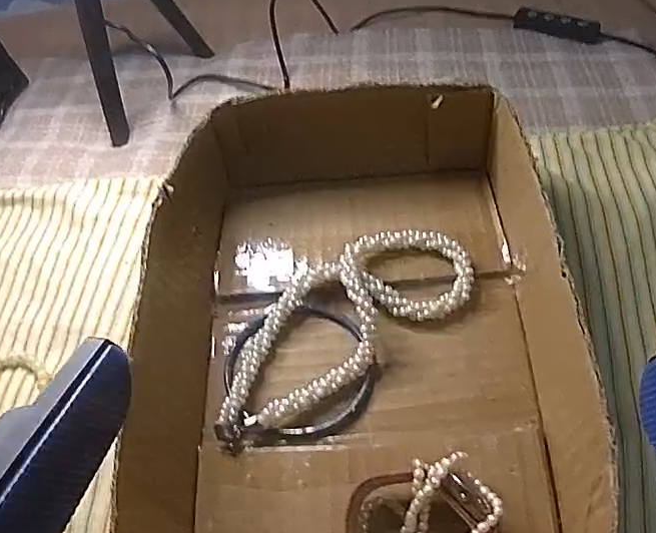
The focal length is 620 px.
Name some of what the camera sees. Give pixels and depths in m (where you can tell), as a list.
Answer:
- pearl strand (426,530)
- dark bangle (367,382)
- open cardboard box (150,320): 0.262 m
- long pearl necklace (376,300)
- tripod (95,29): 0.389 m
- cream bead bracelet (5,380)

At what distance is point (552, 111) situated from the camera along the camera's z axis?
0.38m

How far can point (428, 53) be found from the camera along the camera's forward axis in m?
0.43

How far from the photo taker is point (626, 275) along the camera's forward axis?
11.59 inches

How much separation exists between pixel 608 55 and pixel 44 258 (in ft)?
1.38

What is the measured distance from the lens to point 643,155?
1.103 feet

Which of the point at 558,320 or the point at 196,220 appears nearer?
the point at 558,320

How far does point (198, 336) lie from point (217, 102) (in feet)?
0.67

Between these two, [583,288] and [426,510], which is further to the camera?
[583,288]

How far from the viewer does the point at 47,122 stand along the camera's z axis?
0.45 metres

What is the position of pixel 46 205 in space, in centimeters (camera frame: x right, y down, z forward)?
(-18.9, -3.4, 38.2)

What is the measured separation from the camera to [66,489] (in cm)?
9.0

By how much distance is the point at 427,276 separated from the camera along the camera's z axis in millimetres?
311

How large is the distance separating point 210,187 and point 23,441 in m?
0.26

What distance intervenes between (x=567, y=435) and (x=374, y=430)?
0.278ft

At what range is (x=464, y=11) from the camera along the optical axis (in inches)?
18.38

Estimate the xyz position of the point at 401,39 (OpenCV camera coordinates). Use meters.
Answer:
(0.055, -0.173, 0.448)

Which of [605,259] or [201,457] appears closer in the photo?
[201,457]
